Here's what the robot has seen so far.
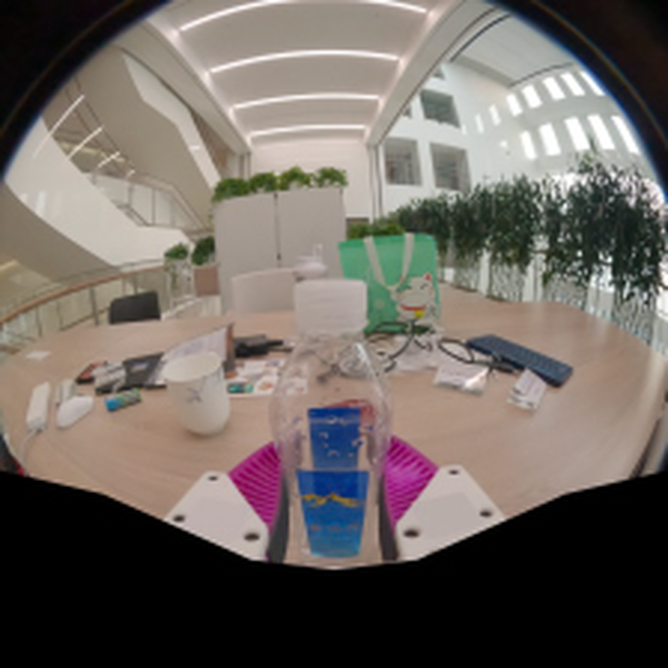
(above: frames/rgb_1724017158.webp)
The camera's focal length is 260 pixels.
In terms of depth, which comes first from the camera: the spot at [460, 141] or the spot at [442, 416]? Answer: the spot at [442, 416]
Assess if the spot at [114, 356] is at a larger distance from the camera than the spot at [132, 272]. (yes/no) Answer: no
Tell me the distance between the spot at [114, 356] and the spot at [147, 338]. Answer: approximately 181 mm
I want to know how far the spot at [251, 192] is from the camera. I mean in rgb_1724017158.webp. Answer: approximately 2675 mm
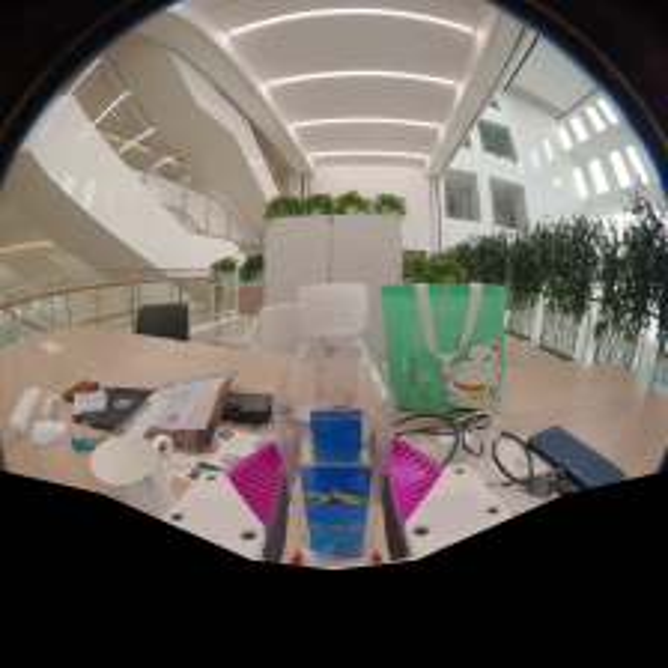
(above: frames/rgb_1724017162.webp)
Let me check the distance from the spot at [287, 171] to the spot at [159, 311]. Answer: approximately 7941 mm
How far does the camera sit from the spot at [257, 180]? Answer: approximately 5425 mm
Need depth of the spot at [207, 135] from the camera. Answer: approximately 3560 mm
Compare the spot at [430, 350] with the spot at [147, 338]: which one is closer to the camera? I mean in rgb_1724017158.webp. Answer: the spot at [430, 350]
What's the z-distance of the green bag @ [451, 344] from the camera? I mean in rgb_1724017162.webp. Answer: approximately 444 mm
